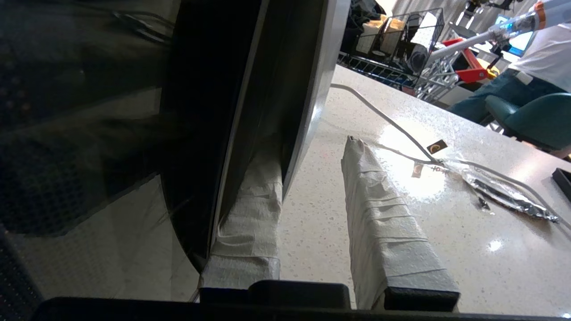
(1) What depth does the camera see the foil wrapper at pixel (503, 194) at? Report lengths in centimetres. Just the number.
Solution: 46.4
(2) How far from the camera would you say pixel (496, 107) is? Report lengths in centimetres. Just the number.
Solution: 156.5
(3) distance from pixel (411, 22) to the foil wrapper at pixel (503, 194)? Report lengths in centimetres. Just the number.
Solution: 75.0
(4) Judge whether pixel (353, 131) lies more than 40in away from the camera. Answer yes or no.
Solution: no
